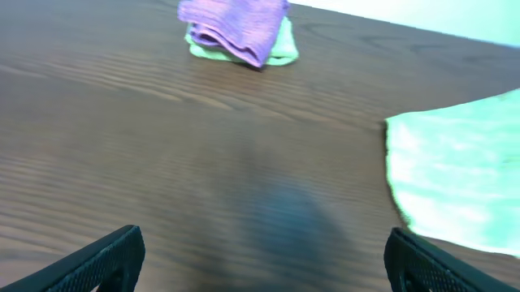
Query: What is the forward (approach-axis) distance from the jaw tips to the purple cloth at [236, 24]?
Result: 31.4cm
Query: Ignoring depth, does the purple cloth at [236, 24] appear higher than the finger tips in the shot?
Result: yes
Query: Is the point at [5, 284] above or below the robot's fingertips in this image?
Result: below
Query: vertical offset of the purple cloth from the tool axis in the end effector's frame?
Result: 6.4cm up
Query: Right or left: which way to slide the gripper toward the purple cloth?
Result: left
